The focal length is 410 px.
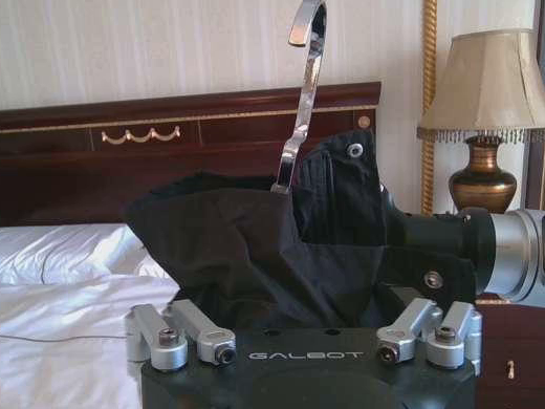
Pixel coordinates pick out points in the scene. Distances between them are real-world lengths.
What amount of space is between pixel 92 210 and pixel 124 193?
0.18 m

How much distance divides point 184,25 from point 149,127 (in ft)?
1.43

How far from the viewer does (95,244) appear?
1.56 m

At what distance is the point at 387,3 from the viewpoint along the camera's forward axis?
5.022 feet

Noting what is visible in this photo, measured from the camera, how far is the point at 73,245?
157.2 cm

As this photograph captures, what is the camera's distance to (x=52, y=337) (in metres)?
0.95

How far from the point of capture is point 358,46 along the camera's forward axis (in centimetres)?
157.9

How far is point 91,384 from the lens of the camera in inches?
31.53

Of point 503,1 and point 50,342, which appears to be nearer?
point 50,342

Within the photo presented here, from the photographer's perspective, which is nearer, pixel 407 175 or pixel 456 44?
pixel 456 44

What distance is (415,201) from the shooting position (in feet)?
5.54

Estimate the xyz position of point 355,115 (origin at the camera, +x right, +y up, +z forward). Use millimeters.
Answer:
(320, 340, 1581)

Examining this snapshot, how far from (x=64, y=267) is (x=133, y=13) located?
3.412ft

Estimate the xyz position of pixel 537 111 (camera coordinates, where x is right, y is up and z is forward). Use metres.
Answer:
(0.775, 0.272, 1.198)

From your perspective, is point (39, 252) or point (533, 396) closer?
point (533, 396)

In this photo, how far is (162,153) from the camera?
1.74 meters

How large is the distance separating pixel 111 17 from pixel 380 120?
3.855 feet
